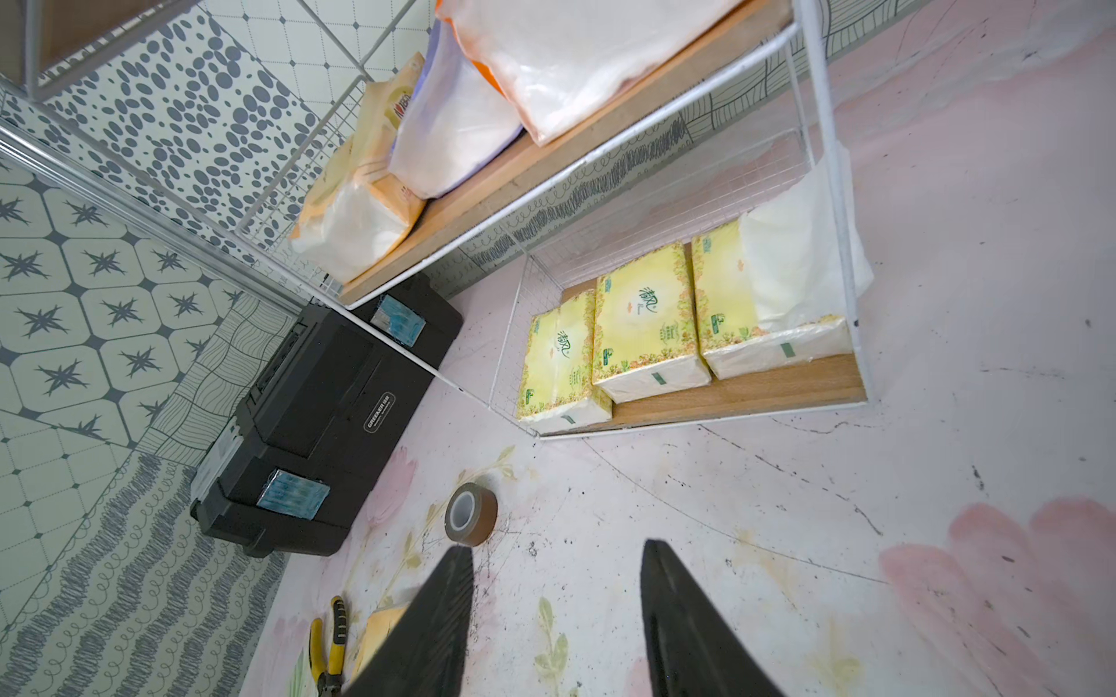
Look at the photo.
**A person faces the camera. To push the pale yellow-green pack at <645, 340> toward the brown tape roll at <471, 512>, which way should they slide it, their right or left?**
Right

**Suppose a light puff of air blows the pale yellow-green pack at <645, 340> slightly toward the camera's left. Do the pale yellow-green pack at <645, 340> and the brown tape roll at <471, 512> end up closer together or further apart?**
Closer together

